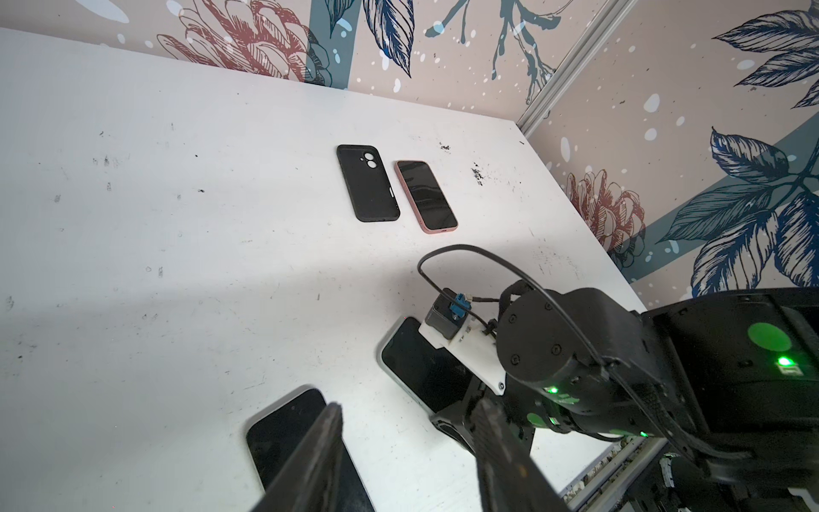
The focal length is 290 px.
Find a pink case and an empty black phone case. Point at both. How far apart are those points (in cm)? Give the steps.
Pink case: at (426, 196), depth ≈ 50.9 cm
Empty black phone case: at (367, 182), depth ≈ 47.4 cm
Offset in the image plane ≈ 10.0 cm
Depth offset = 50.9 − 47.4 = 3.5 cm
Distance = √(offset in the image plane² + depth offset²) = √(10.0² + 3.5²) = 10.6 cm
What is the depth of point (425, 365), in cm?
35.4
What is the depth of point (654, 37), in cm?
61.3
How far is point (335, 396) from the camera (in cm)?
30.0
